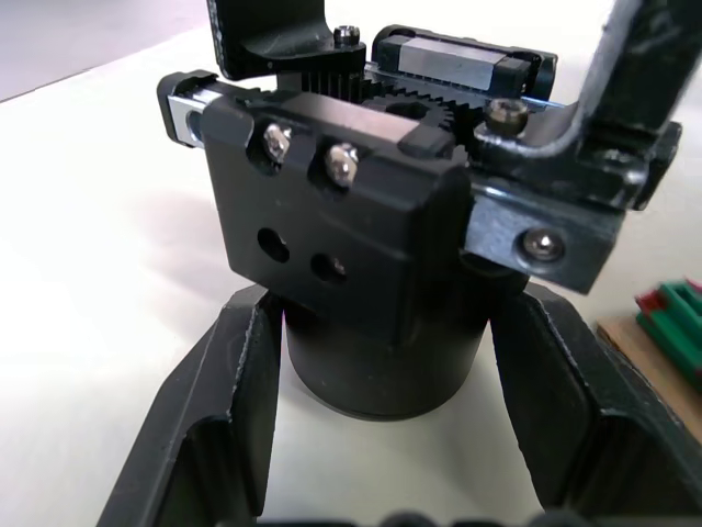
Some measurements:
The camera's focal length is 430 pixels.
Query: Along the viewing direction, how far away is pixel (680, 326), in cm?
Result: 10.7 cm
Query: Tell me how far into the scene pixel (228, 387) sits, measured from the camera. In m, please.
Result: 0.061 m
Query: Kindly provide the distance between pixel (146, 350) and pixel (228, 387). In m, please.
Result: 0.057 m
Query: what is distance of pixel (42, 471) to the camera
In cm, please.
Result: 8.6 cm
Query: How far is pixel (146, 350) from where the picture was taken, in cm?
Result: 10.7 cm
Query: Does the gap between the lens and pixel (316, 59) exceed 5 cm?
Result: yes
